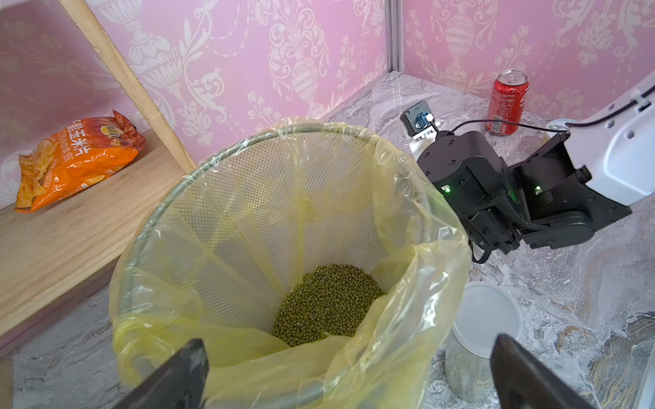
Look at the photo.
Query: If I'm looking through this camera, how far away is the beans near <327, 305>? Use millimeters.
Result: 433
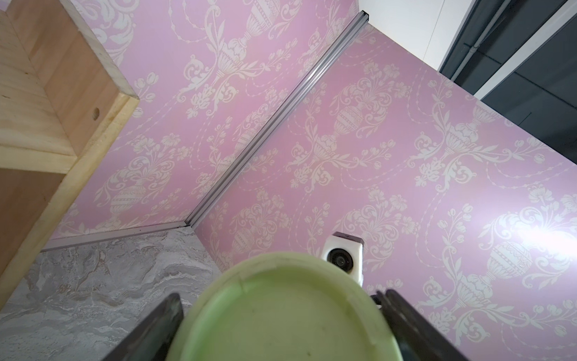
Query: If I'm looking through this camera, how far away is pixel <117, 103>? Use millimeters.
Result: 141
